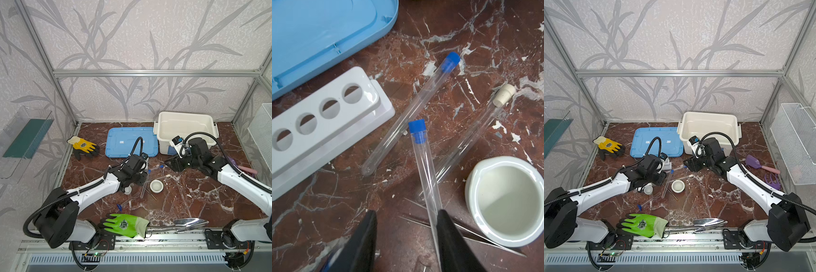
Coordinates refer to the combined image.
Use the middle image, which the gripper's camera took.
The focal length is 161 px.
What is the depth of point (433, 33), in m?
0.201
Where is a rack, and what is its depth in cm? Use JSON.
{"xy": [294, 132], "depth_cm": 12.9}
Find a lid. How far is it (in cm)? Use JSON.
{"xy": [278, 35], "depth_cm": 18.9}
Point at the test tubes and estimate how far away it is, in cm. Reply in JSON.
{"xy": [409, 113], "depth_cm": 18.5}
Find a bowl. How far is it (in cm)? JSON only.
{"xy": [508, 203], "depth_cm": 16.2}
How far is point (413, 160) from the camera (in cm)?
17.8
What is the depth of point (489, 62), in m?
0.197
